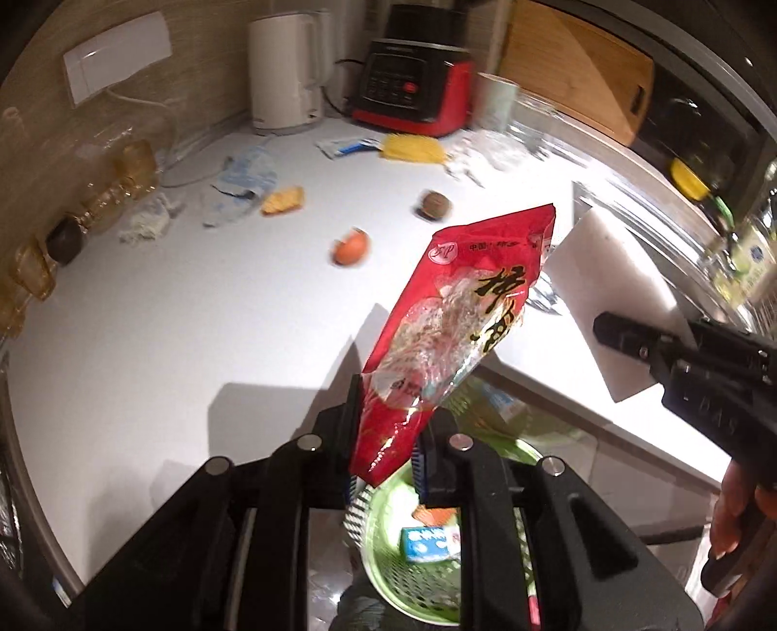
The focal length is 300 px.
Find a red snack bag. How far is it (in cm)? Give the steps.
Position in the image: (465, 292)
Edges: (393, 307), (482, 356)
Size in pixels = √((482 − 393)² + (356 − 307)²) = 102 px
Physical size ≈ 3.6 cm
Distance from the camera = focal length × physical size ÷ size in pixels = 300 × 3.6 ÷ 102 = 10.6 cm
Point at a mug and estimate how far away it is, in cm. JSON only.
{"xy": [495, 95], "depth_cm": 43.6}
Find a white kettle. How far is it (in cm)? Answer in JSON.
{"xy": [287, 79], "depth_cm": 38.5}
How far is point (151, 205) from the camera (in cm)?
29.4
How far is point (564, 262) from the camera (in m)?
0.154
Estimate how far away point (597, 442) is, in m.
0.252
